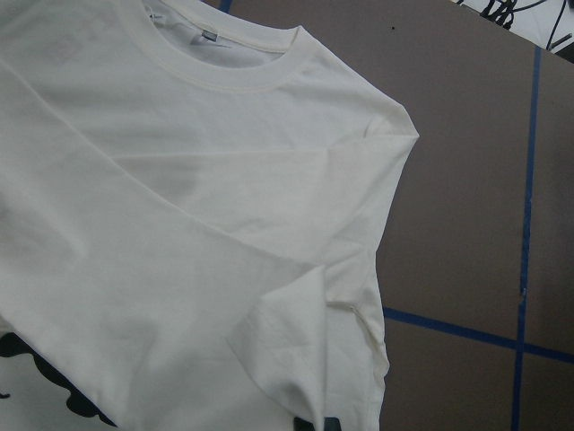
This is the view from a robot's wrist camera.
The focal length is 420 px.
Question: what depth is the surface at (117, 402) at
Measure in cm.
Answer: Depth: 27.7 centimetres.

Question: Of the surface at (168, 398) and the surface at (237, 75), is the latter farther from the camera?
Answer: yes

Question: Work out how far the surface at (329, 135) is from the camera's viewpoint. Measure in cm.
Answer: It's roughly 42.3 centimetres from the lens.

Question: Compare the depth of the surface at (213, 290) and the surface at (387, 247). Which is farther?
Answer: That would be the surface at (387, 247).

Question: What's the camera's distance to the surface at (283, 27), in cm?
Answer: Roughly 43.2 centimetres.

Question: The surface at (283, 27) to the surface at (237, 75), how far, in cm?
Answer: Close to 8.1 centimetres.

